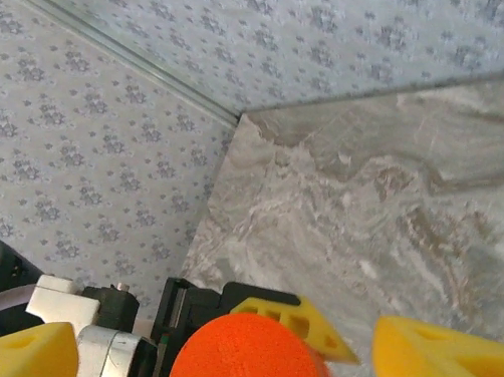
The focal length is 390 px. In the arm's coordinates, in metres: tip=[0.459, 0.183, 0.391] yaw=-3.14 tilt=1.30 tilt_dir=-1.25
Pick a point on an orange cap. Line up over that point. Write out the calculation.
Orange cap: pixel (244, 375)
Spot straight below the gripper: right of the picture
Offset right in the picture: about -0.023 m
Offset up in the picture: about 0.002 m
Picture right, in the arm's axes = (cos(yaw), sin(yaw)) = (cos(-3.14), sin(-3.14)) = (-1.000, -0.002)
Picture up, in the arm's axes = (-sin(yaw), cos(yaw)) = (0.002, -1.000)
Move = offset right * picture right + offset up * picture up = -0.023 * (-1.000, -0.002) + 0.002 * (0.002, -1.000) = (0.023, -0.002) m
New position = tip + move = (0.459, 0.183) + (0.023, -0.002) = (0.482, 0.181) m
Length of the move = sqrt(0.023^2 + (-0.002)^2) = 0.023 m
Lined up before moving (within 0.02 m)? 0.023 >= 0.02, so no
